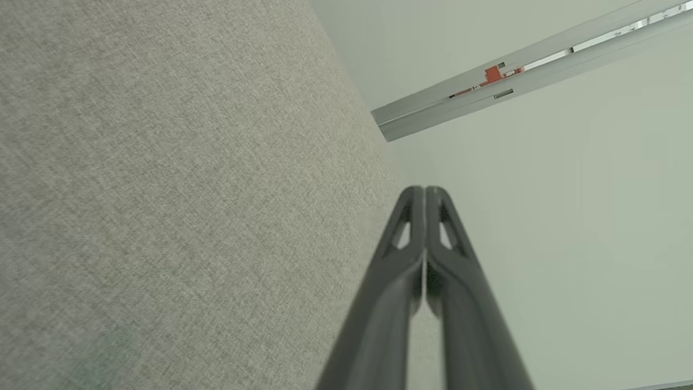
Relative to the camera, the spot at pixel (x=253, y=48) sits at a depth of 27.0 centimetres.
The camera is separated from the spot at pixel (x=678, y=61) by 54.9 centimetres.
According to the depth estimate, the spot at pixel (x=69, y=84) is 16.7 centimetres from the camera.
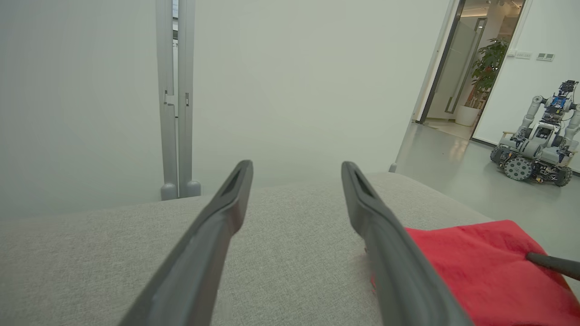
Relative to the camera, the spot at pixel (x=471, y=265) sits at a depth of 27.2 centimetres.
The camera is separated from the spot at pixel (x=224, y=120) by 65.0 centimetres.
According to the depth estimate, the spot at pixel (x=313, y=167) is 88.3 centimetres from the camera.
